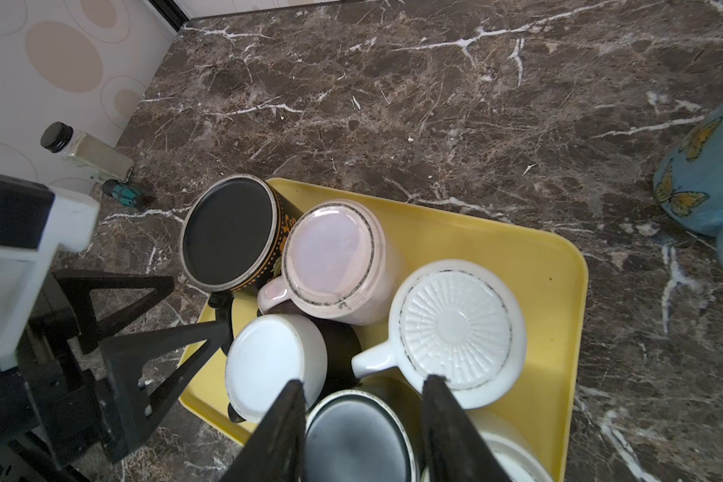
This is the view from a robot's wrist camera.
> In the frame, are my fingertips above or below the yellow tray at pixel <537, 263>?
The fingertips appear below the yellow tray at pixel <537, 263> in the frame.
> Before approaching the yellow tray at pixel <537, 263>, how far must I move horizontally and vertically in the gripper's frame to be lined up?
It's 165 millimeters to the right and 65 millimeters down in the gripper's frame.
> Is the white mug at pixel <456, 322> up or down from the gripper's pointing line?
For pointing at the white mug at pixel <456, 322>, the required vertical shift in the gripper's frame is down.
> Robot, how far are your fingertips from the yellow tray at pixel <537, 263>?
The fingertips are 243 millimeters from the yellow tray.
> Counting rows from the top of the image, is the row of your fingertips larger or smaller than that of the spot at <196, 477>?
The row number is smaller for the fingertips.
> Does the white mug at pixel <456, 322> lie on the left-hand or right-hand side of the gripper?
Pretty sure it's right.
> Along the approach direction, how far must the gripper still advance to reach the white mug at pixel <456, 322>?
Close to 88 millimeters.
